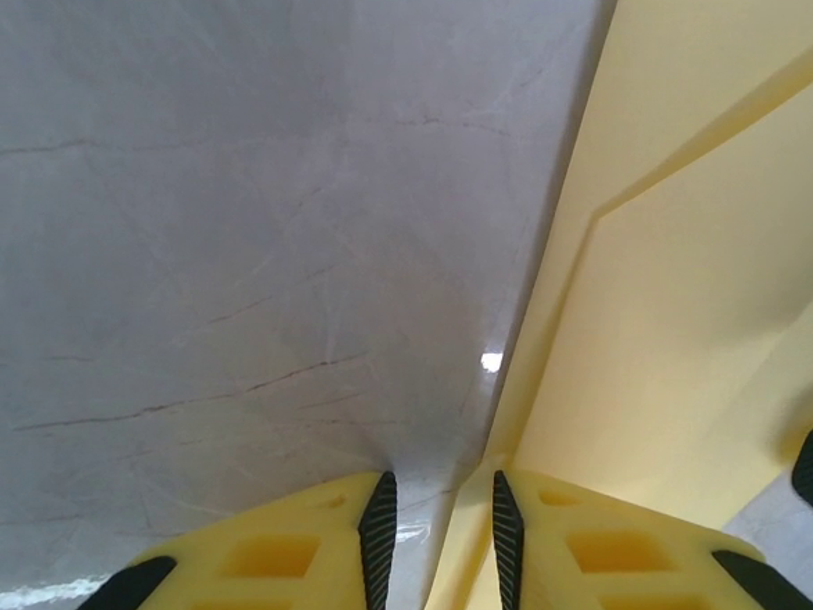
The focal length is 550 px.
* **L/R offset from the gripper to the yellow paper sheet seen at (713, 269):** 4.8 cm right.
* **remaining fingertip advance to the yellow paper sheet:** 2.0 cm.
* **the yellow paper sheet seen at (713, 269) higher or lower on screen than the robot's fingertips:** Higher.
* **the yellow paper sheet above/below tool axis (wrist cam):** 3.4 cm up.
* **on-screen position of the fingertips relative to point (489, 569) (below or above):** Above.
